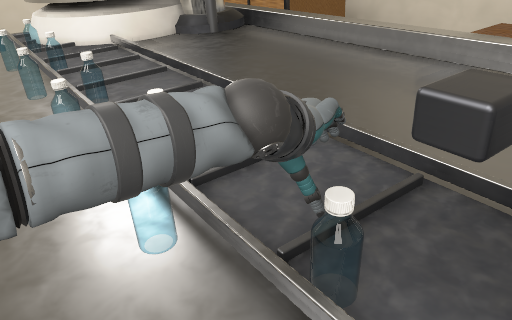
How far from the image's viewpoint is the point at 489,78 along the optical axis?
1.372ft

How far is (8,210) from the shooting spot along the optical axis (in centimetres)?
20.8

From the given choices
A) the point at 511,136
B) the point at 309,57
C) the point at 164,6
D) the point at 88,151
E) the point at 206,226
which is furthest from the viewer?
the point at 164,6

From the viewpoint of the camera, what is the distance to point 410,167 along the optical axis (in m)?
0.80

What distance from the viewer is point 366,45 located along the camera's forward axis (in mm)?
1675

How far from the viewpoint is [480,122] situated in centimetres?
36.7

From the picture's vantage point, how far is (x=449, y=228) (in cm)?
61.3

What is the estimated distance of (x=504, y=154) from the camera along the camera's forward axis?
826mm

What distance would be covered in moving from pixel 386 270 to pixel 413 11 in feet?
10.96

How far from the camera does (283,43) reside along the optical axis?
183.8 cm

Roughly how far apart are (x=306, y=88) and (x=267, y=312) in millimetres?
870

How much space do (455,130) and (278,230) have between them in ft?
1.05

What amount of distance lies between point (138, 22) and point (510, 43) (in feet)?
5.24

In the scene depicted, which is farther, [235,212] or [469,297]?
[235,212]

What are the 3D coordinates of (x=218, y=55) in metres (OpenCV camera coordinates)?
(-0.156, -0.435, 1.715)

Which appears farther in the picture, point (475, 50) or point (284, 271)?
point (475, 50)

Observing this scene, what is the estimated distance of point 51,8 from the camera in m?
2.13

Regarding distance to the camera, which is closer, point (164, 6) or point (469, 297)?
point (469, 297)

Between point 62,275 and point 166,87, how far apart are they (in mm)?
830

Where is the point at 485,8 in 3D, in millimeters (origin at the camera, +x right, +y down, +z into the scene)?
(1629, -1075, 2923)

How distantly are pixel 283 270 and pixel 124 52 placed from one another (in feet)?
5.17

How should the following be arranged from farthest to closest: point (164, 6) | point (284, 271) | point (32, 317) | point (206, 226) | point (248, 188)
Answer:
point (164, 6), point (248, 188), point (206, 226), point (32, 317), point (284, 271)

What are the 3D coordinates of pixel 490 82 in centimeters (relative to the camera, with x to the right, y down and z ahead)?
(23.2, -7.7, 40.7)
